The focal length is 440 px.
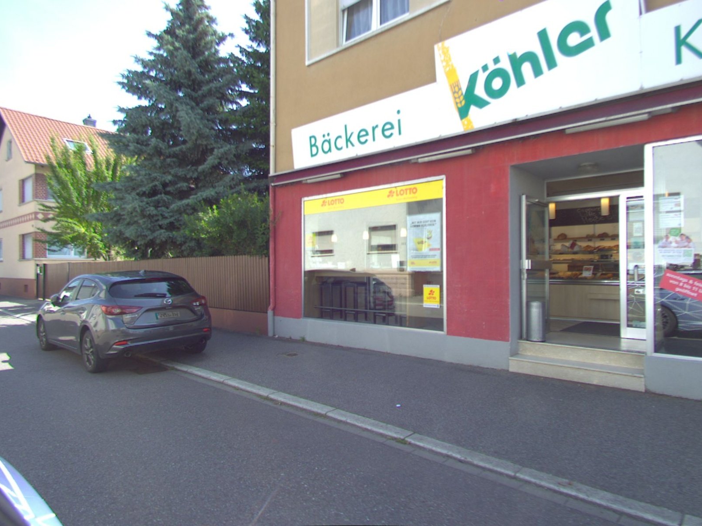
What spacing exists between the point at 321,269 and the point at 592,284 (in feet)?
16.1

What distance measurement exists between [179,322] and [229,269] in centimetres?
338

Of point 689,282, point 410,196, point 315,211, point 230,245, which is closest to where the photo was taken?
point 689,282

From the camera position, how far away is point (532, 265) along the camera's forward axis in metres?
5.87

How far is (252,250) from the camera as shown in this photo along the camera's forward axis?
926cm

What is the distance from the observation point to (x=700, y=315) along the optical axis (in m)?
4.38

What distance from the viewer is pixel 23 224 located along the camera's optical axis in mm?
22713

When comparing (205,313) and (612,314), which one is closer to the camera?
(205,313)

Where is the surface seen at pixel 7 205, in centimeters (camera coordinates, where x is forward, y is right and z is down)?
(2478, -1921, -312)

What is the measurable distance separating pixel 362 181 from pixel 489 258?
2584 mm

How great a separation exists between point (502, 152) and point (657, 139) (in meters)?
1.71

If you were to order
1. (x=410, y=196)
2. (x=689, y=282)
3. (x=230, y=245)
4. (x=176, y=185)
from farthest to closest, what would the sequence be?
1. (x=176, y=185)
2. (x=230, y=245)
3. (x=410, y=196)
4. (x=689, y=282)

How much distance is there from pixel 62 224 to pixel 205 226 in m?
12.9

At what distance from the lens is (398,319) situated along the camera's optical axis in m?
8.10

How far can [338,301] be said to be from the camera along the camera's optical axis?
33.2ft

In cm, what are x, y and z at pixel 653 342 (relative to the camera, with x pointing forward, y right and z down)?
(466, 326, 83)

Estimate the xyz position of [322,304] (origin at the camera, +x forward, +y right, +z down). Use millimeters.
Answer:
(8737, -570, 800)

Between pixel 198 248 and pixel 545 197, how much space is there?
341 inches

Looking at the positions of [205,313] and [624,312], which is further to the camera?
[624,312]

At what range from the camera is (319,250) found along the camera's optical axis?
27.5ft

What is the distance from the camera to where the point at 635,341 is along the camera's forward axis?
7.27m

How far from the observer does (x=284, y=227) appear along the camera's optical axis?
28.8 feet

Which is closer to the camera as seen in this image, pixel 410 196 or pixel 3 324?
pixel 410 196
